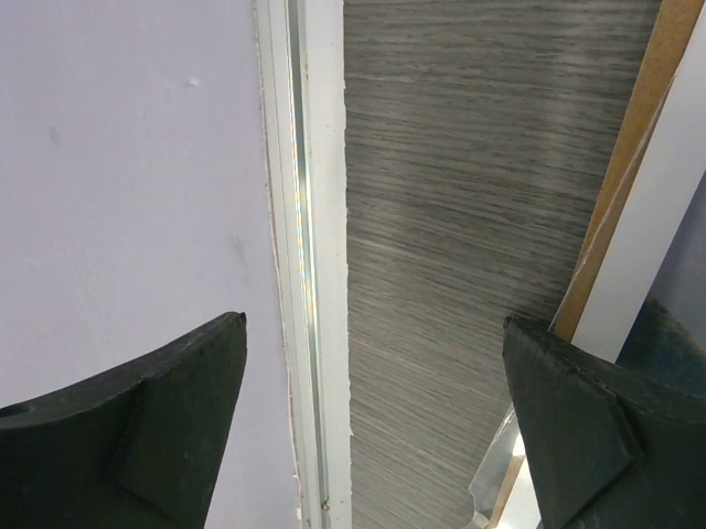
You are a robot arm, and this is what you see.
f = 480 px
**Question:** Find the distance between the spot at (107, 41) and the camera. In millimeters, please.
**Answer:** 177 millimeters

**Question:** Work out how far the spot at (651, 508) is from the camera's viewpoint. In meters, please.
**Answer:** 0.067 meters

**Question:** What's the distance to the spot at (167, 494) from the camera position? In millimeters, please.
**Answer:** 97 millimeters

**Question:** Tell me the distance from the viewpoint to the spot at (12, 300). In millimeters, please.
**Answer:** 181 millimeters

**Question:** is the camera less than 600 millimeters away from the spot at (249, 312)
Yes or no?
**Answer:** Yes

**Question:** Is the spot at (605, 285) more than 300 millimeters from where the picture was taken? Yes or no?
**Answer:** No

